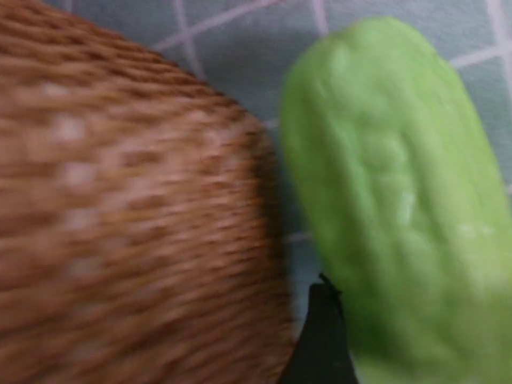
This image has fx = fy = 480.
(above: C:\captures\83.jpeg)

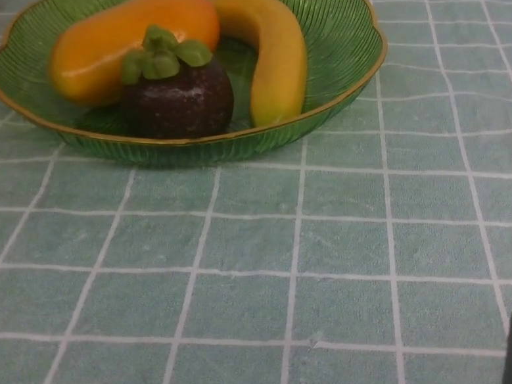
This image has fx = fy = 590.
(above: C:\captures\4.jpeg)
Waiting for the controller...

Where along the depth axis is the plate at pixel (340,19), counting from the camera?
43.7 cm, roughly.
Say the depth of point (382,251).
29.2 cm.
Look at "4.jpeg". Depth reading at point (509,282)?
27.1 cm or so.
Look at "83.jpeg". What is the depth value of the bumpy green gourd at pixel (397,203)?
Its depth is about 10.4 cm.
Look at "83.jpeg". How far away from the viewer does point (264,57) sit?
About 17.2 cm from the camera.
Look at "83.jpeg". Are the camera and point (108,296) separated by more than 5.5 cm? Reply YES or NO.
YES
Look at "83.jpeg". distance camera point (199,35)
Estimated at 18.2 cm.
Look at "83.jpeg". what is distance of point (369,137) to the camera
Close to 10.6 cm.
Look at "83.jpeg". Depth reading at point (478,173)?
About 10.9 cm.
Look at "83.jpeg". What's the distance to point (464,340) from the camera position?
10.1 cm or so.
